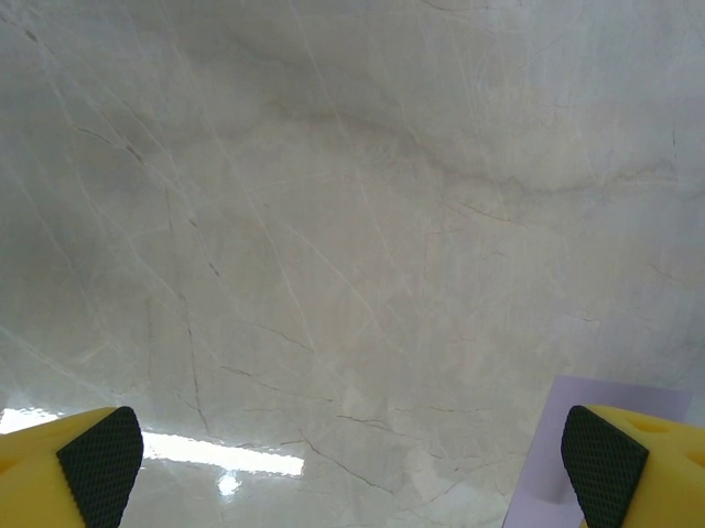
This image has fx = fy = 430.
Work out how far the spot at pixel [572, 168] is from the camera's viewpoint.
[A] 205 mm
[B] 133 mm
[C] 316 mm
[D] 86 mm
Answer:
A
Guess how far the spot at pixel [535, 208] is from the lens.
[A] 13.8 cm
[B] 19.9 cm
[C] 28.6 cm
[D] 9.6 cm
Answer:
B
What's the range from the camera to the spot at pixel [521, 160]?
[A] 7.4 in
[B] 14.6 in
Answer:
A
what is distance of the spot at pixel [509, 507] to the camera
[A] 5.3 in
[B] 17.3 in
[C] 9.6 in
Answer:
C
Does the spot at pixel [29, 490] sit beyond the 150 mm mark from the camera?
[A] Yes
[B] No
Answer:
B
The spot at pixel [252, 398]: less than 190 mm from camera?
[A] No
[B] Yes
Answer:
B
